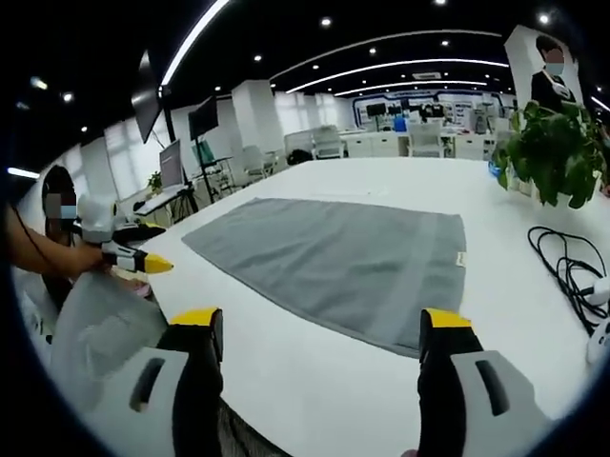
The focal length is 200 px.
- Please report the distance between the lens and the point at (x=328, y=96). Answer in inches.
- About 235 in.
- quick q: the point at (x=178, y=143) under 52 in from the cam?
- Yes.
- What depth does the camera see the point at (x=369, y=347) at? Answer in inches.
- About 7 in.
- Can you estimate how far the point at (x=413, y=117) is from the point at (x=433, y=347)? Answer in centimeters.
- About 355 cm.
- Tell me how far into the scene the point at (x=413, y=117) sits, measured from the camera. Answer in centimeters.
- About 271 cm.
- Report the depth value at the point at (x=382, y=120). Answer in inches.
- About 203 in.
